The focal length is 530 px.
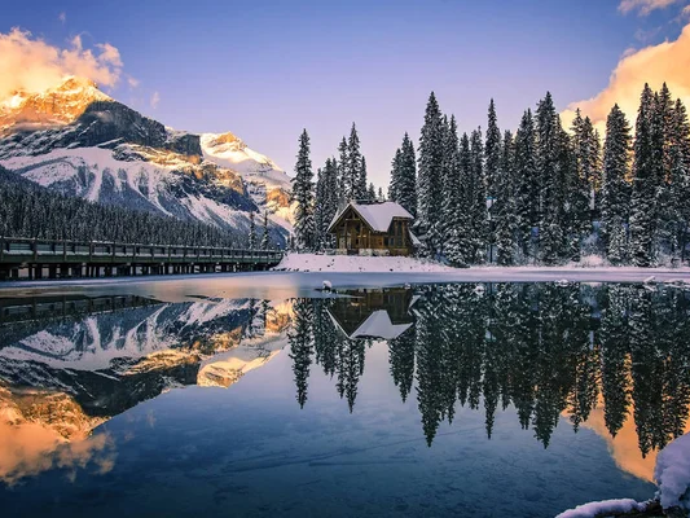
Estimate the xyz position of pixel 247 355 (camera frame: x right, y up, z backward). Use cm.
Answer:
(-235, -234, -1303)

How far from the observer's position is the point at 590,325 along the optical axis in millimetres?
17286

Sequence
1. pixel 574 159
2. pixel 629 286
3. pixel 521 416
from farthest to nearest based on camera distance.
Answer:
pixel 574 159 > pixel 629 286 > pixel 521 416

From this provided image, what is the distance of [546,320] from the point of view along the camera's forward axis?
734 inches

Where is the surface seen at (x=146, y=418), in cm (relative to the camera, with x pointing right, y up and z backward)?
(-303, -245, -825)

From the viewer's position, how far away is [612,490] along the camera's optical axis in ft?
18.6

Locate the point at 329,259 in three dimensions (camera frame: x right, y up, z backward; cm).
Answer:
(-180, -8, -6256)

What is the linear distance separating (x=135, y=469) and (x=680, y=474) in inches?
219

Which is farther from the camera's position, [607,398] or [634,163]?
[634,163]

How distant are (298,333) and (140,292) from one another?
58.3ft

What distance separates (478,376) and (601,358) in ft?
12.0

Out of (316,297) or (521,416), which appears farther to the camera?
(316,297)

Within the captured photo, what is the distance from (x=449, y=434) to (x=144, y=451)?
4.10 meters

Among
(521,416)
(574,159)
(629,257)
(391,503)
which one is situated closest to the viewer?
(391,503)

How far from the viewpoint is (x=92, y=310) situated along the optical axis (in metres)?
21.7

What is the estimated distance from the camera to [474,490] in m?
5.71

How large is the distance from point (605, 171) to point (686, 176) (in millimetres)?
9782

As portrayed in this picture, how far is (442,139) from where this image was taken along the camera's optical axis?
236ft

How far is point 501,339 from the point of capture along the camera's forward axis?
1458 cm

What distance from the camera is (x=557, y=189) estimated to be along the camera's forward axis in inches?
2619

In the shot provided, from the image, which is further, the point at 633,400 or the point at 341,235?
the point at 341,235

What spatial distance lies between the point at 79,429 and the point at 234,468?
2.82 meters

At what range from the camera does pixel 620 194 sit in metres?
67.1
